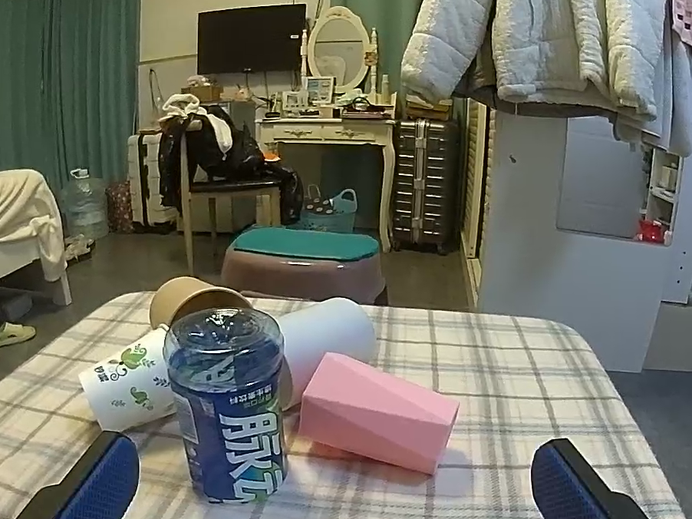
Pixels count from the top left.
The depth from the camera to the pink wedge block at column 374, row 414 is 291 millimeters.
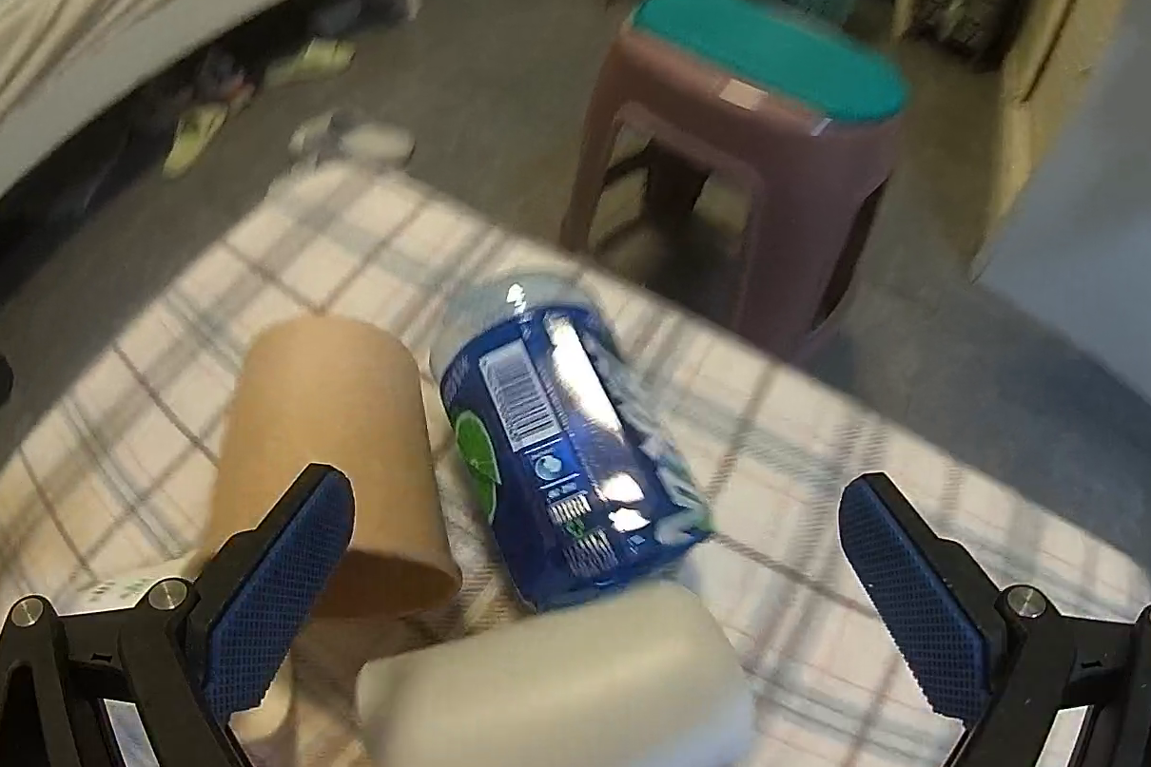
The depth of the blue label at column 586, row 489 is 162 millimeters.
